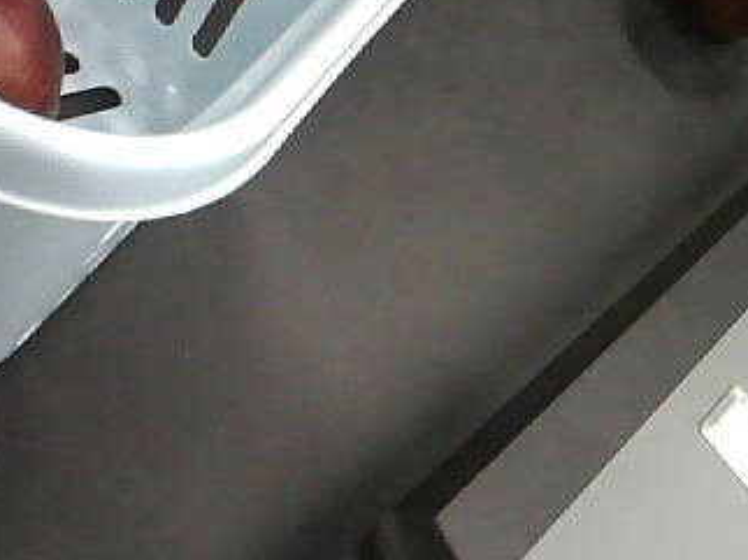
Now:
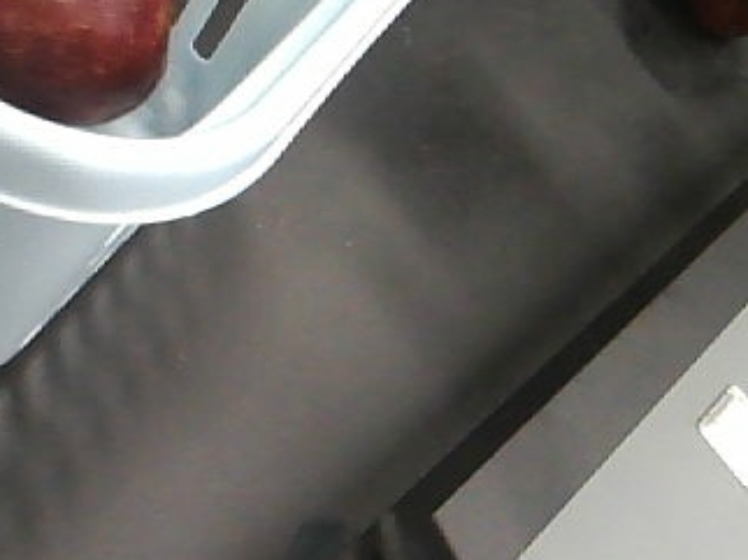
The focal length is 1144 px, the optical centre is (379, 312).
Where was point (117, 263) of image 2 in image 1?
[117, 260]
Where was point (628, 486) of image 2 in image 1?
[631, 488]
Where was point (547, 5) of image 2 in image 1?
[549, 5]
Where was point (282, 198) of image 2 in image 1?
[283, 198]
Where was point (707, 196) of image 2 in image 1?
[710, 196]
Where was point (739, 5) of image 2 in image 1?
[742, 5]
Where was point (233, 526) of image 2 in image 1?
[233, 526]
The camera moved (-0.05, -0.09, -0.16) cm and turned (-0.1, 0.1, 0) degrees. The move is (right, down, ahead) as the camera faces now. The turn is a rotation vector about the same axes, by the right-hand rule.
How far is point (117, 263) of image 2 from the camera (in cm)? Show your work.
Same point in image 1: (117, 260)
Lens distortion: small
Corrected for the turn = (117, 260) rotated by (0.1, -0.1, 0) degrees = (115, 258)
Shift in y = 258 - 263 = -5 px, too small to triangulate
Estimated depth ≈ 37.2 cm
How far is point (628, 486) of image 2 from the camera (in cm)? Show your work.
Same point in image 1: (631, 488)
Lens distortion: small
Corrected for the turn = (631, 488) rotated by (0.1, -0.1, 0) degrees = (629, 486)
Shift in x = 629 - 628 = 1 px, too small to triangulate
Estimated depth ≈ 154.9 cm
